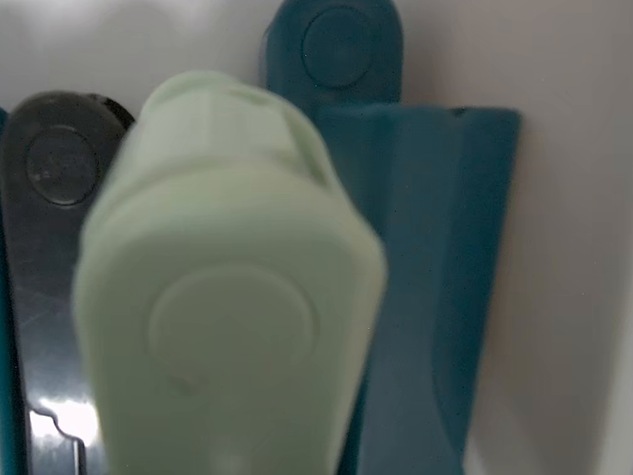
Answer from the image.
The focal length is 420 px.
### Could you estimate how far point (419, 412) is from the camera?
8.9 cm

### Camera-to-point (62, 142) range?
8.1 cm

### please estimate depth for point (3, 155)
7.8 cm

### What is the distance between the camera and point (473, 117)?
7.8 cm

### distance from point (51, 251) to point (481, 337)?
9.1 cm

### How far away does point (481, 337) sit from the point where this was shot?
9.1 cm

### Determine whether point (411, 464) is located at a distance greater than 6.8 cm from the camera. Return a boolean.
true

